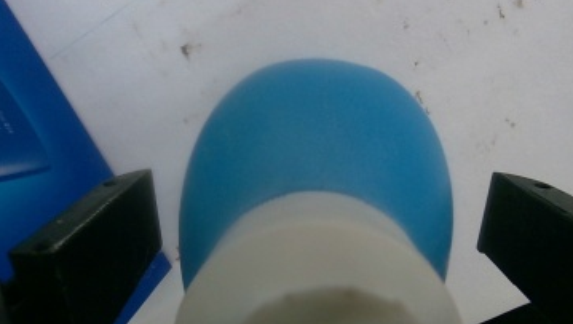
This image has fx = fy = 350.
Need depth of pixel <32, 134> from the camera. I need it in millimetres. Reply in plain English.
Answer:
Looking through the camera, pixel <32, 134> is about 178 mm away.
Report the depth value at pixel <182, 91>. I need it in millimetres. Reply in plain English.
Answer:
Relative to the camera, pixel <182, 91> sits at a depth of 217 mm.
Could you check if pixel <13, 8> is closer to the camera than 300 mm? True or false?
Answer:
true
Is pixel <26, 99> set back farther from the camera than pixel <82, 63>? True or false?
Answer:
false
